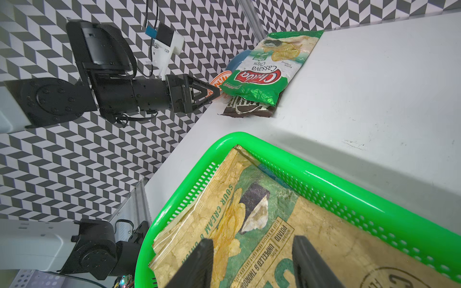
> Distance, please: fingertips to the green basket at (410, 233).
4.9 in.
